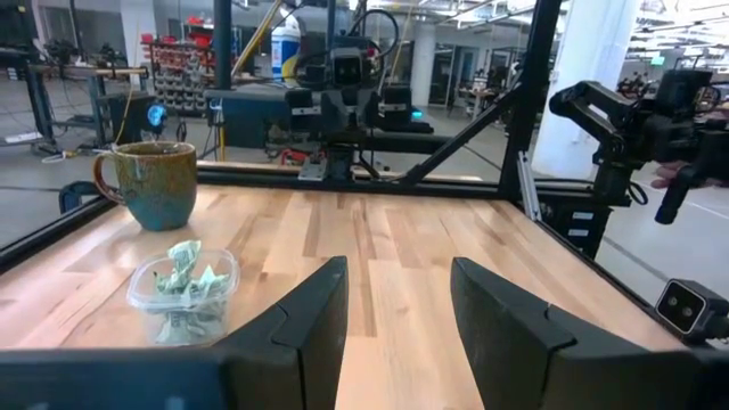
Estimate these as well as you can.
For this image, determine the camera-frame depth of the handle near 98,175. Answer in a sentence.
The camera sees the handle near 98,175 at a depth of 540 millimetres.
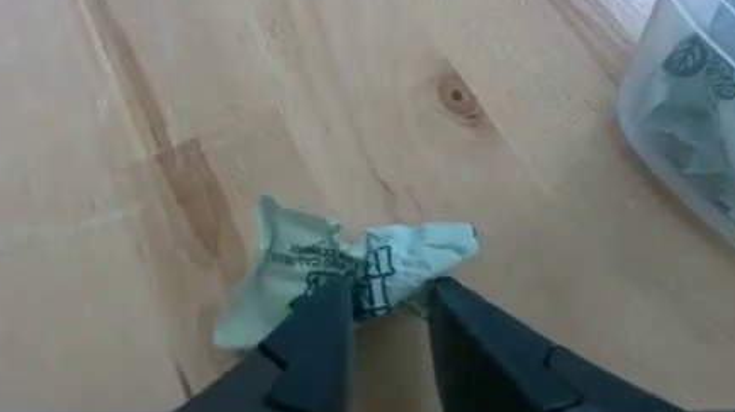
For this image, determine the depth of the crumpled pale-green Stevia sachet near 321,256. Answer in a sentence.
The camera sees the crumpled pale-green Stevia sachet near 321,256 at a depth of 108 millimetres.
